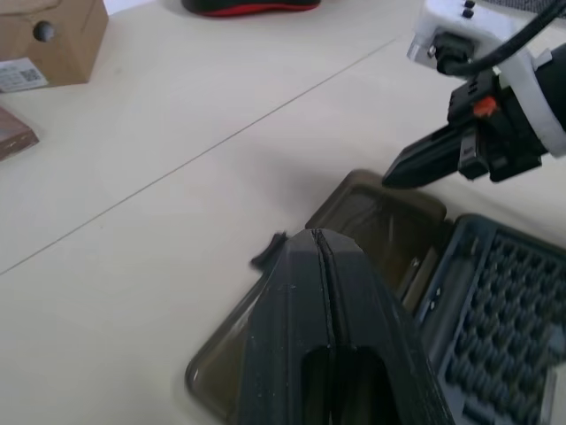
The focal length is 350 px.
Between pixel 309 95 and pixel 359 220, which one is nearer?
pixel 359 220

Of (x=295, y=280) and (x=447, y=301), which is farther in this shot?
(x=447, y=301)

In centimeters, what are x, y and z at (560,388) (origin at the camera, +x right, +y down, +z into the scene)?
(14.3, 8.8, 17.8)

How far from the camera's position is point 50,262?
241 mm

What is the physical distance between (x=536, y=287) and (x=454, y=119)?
0.113 m

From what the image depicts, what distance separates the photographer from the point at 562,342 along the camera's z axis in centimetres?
18.6

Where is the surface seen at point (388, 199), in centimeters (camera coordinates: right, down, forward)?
(8.1, -1.3, 26.5)

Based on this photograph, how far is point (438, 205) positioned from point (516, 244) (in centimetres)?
5.7

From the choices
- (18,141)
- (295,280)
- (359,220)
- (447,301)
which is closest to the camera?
(295,280)

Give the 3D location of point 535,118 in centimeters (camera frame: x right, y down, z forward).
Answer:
(12.9, -5.1, 17.5)

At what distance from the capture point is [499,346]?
18.4 centimetres

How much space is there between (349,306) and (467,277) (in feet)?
0.590

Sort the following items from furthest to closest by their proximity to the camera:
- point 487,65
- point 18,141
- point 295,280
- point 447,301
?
point 18,141 → point 447,301 → point 487,65 → point 295,280

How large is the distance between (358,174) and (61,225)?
0.772 ft

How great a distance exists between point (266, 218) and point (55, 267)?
15.0cm

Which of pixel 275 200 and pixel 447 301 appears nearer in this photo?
pixel 447 301

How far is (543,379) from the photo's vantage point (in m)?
0.177

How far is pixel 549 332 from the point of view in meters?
0.189

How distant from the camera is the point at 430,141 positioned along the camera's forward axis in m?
0.228

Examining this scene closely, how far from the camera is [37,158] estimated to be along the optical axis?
320 millimetres

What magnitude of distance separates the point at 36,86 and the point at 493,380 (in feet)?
1.675

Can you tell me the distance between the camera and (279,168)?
301 millimetres

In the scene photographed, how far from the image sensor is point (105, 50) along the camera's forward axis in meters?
0.475
